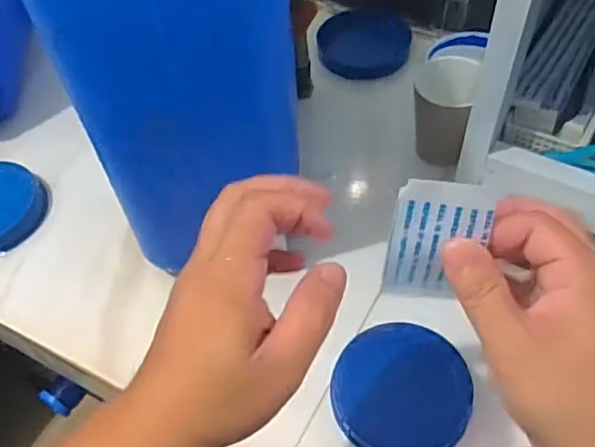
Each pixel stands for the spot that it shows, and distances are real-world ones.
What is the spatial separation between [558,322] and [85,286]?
1.636 feet

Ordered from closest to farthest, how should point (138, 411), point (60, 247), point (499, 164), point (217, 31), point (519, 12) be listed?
point (138, 411), point (217, 31), point (519, 12), point (499, 164), point (60, 247)

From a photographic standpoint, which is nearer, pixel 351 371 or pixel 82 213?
pixel 351 371

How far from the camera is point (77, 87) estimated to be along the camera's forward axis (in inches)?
16.68

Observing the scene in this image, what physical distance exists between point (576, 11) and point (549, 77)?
0.094m

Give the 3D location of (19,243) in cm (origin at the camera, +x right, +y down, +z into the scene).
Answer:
(-30.8, 2.3, 66.3)

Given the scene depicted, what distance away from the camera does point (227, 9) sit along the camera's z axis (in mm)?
373

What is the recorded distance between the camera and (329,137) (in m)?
0.759

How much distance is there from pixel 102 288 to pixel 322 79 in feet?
1.264

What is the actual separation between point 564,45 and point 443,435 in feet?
1.382

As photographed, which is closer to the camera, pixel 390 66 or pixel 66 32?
pixel 66 32

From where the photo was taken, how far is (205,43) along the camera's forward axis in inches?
15.37

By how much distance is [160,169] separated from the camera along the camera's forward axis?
471 mm

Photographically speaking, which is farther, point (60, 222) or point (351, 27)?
point (351, 27)

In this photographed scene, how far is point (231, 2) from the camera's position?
370 millimetres

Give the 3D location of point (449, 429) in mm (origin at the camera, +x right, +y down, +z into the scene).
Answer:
(127, 173, 494)

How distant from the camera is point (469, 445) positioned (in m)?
0.482

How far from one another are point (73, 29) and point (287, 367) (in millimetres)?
261

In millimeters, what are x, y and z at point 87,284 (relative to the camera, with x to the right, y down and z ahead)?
(-223, 65, 633)

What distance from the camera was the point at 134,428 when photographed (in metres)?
0.275

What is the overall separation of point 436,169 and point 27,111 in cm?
52.1

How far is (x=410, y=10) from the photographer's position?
2.856 ft

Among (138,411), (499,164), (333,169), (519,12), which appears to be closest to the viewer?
(138,411)
